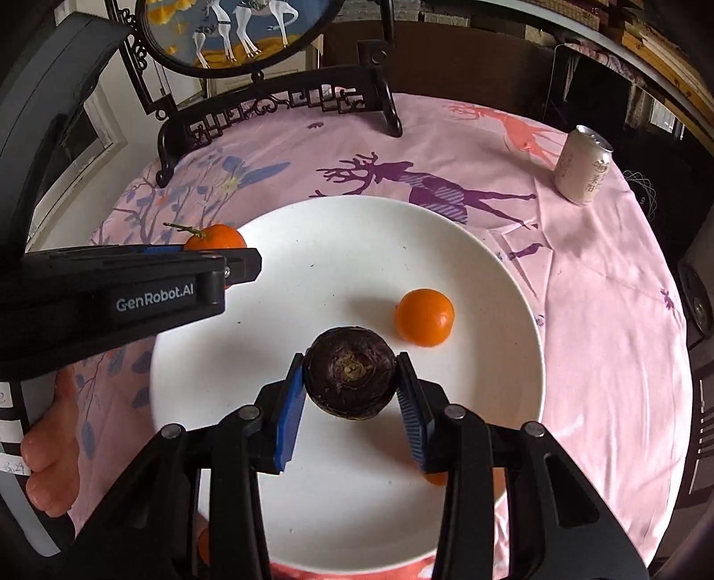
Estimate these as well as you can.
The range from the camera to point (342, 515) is 0.121 metres.
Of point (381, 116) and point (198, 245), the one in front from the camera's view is point (198, 245).
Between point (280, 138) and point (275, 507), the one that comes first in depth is point (275, 507).
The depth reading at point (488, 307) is 0.168 metres.
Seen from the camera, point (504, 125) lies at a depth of 0.346 metres.
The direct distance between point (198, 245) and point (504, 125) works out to 0.472 metres.
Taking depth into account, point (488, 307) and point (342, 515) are 0.162 metres apart.
